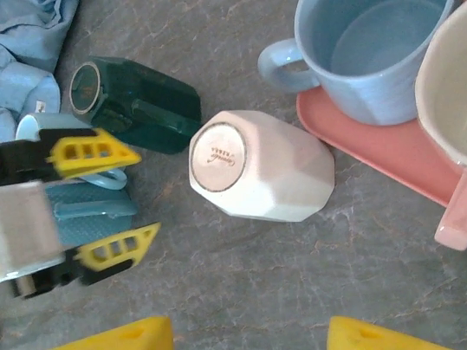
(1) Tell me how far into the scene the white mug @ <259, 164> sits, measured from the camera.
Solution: 8.2 inches
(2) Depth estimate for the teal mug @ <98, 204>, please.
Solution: 14.4 inches
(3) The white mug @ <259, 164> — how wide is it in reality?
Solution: 2.8 inches
